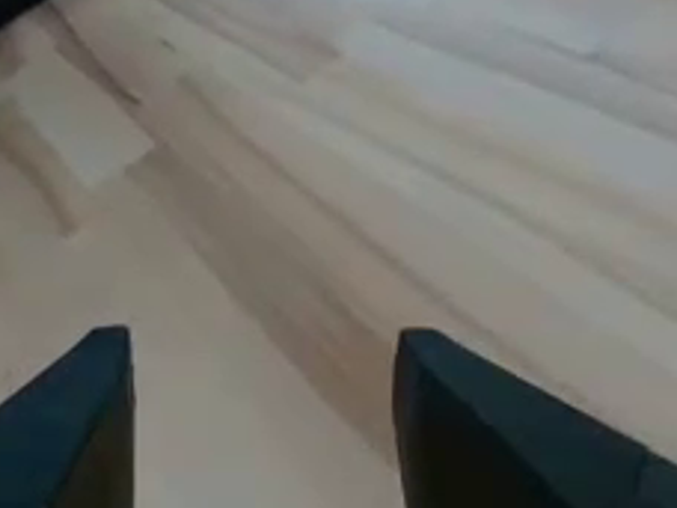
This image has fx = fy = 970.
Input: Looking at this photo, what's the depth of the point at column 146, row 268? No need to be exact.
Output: 40 centimeters
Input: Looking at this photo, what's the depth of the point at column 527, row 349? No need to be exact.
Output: 30 centimeters
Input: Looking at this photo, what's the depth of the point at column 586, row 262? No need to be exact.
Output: 32 centimeters
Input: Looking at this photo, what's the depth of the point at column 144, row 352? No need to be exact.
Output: 36 centimeters
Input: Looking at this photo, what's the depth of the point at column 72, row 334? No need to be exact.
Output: 39 centimeters
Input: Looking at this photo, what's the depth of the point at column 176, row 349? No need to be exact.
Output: 36 centimeters
